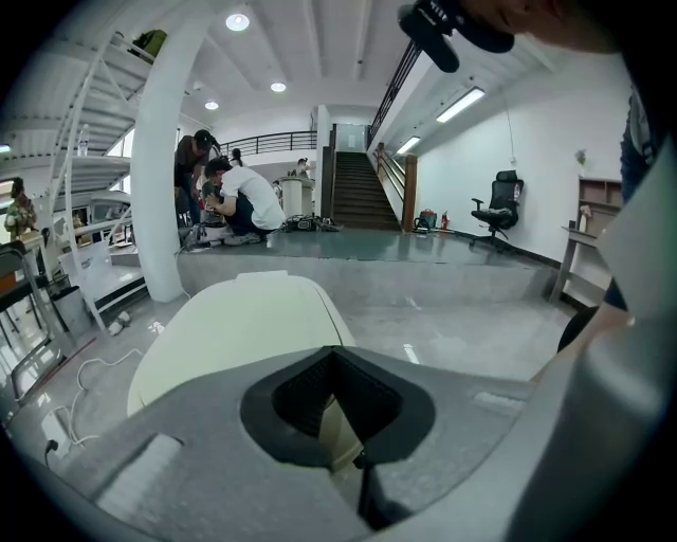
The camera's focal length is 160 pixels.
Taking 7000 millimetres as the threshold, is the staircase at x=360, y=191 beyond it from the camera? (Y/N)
N
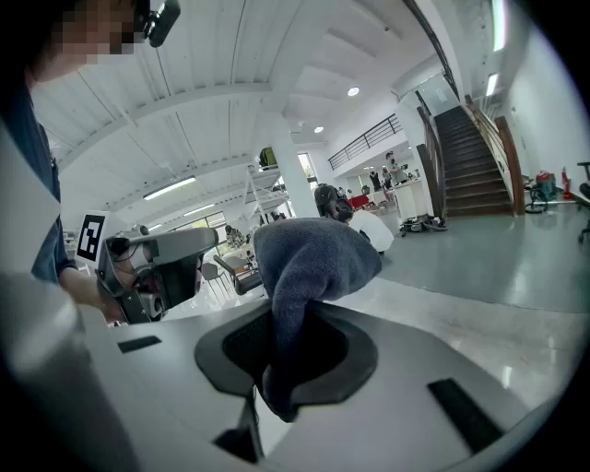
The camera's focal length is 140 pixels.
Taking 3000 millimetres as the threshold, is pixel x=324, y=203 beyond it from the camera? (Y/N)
N
